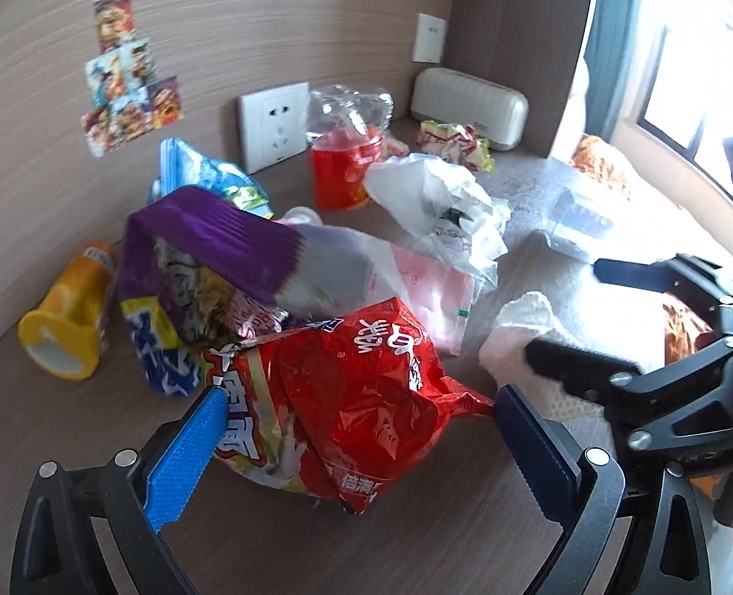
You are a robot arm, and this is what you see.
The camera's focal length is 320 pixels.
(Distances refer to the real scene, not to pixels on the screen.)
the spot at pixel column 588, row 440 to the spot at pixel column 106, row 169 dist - 0.39 metres.
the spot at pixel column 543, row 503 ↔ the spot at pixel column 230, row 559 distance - 0.13 metres.
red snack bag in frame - Yes.
